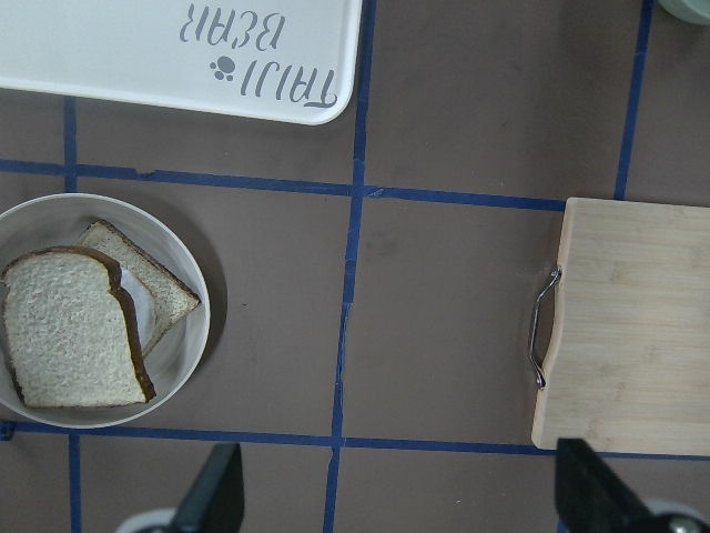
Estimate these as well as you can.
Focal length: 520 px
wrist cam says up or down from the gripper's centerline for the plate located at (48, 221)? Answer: Go up to aim at the plate located at (48, 221).
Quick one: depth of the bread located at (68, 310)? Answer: The camera is 409 mm from the bread located at (68, 310).
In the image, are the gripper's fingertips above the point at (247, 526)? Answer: Yes.
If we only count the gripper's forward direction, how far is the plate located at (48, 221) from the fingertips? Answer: 290 mm from the fingertips.
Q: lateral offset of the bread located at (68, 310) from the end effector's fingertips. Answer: Approximately 242 mm left.
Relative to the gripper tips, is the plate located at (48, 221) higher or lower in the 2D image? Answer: The plate located at (48, 221) is higher in the 2D image.
